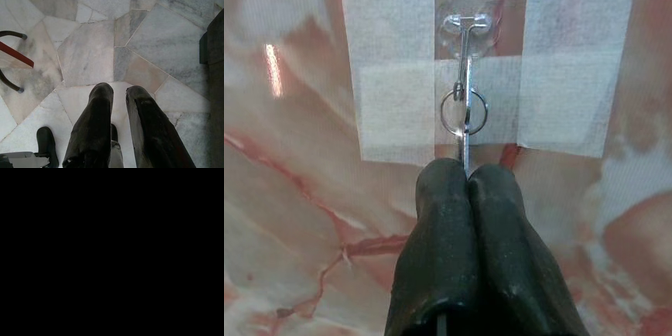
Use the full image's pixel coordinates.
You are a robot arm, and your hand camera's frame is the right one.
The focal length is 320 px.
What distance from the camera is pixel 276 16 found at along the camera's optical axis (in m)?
0.110

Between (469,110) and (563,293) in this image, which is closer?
(563,293)

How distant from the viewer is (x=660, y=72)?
4.11 inches

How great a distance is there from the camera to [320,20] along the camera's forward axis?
0.109 metres

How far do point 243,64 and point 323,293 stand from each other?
0.129 m

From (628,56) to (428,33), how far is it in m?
0.067

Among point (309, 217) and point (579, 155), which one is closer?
point (579, 155)

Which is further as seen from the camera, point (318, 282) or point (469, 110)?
point (318, 282)

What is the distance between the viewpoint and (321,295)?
18.2 cm

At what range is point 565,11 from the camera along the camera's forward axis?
0.325 feet

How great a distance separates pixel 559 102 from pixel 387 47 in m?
0.065

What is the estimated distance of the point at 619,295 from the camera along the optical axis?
154mm

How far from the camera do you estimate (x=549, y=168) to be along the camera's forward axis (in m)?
0.126

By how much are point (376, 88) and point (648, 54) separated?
0.094 meters

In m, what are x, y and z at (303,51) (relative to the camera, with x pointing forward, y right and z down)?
(0.115, -0.054, -0.043)

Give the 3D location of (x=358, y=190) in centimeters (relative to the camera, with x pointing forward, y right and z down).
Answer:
(14.3, -4.1, 1.0)

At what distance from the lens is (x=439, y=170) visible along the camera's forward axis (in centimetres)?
10.4
